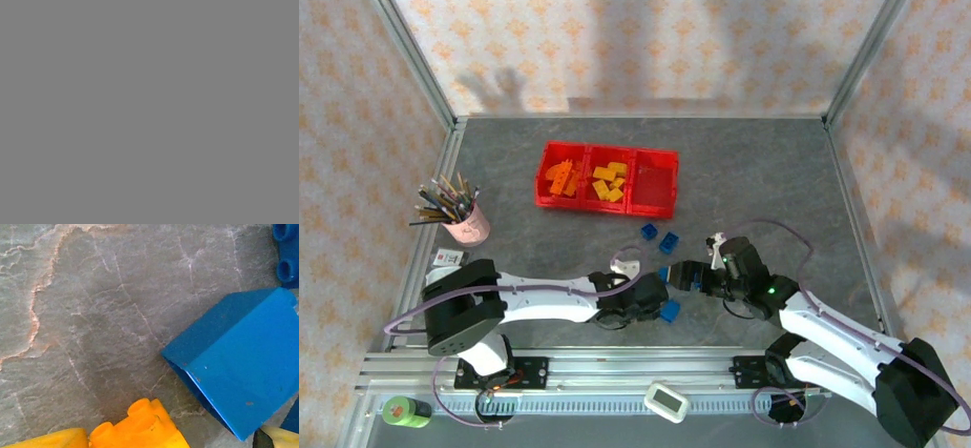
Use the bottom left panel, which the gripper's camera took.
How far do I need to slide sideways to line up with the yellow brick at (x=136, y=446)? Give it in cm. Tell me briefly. Best guess: 0.9 centimetres to the left.
